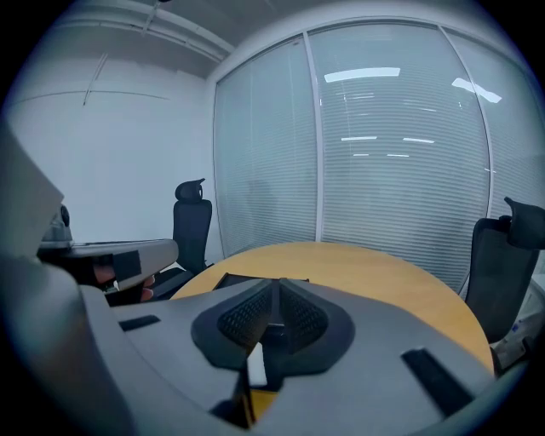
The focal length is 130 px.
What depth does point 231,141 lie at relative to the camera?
1045mm

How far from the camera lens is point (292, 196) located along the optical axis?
0.839 m

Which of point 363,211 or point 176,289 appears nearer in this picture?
point 176,289

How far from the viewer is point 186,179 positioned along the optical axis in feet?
3.726

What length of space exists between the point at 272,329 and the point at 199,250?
75.0 cm

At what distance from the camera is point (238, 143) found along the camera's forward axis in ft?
3.289

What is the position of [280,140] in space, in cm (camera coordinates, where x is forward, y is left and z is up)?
(79.8, -3.6, 51.9)

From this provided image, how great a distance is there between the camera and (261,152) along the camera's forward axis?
896mm

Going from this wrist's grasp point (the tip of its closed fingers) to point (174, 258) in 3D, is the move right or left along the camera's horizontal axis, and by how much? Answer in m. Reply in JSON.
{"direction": "left", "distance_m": 0.097}

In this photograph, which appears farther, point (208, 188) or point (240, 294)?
point (208, 188)

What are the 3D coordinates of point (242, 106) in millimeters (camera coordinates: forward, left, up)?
(897, 285, 968)

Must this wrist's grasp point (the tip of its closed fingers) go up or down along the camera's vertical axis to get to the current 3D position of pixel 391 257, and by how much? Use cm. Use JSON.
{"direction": "down", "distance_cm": 14.3}

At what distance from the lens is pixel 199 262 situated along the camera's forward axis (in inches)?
30.57

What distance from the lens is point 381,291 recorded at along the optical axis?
317mm

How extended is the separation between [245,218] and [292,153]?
663mm

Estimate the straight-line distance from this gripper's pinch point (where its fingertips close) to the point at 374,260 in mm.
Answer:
630

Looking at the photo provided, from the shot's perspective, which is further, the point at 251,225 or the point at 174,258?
the point at 251,225

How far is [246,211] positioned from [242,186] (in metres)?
0.224

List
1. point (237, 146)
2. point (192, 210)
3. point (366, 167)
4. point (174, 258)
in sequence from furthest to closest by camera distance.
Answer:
1. point (237, 146)
2. point (192, 210)
3. point (366, 167)
4. point (174, 258)

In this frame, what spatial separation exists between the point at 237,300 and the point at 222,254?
1595 millimetres

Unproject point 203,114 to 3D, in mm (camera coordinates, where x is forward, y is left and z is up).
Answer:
(1101, 790, 1146)

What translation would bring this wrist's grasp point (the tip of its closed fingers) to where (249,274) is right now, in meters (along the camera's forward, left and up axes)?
(0.356, 0.092, -0.163)

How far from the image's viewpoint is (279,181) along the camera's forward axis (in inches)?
34.21

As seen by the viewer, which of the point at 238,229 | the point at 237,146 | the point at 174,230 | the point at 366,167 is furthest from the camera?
the point at 238,229

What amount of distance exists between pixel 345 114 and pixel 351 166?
0.301 metres

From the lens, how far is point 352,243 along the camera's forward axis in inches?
26.89

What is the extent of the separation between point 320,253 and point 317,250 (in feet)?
0.106
